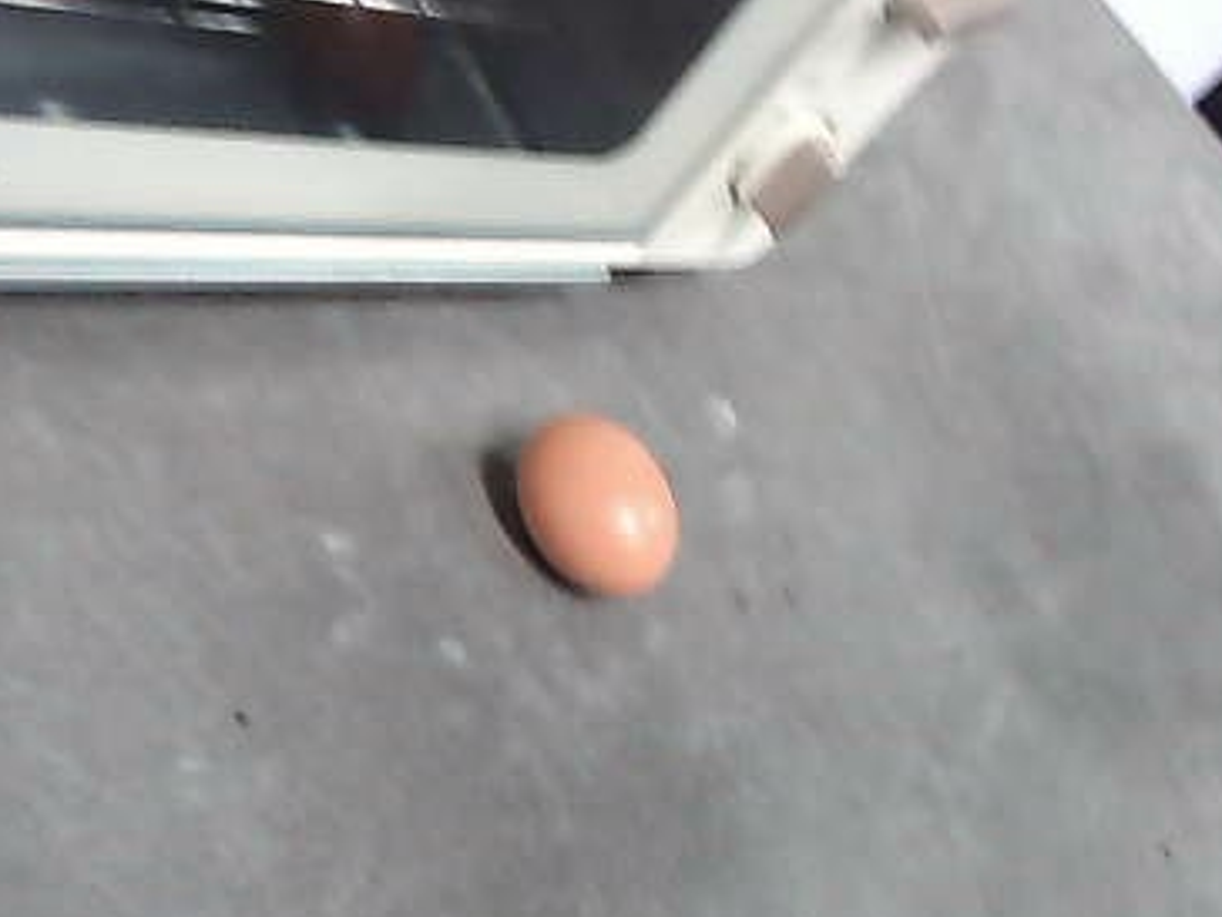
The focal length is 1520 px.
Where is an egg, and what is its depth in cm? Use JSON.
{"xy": [595, 498], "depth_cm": 44.9}
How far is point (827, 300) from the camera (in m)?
0.64
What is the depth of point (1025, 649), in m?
0.57
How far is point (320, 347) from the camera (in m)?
0.47
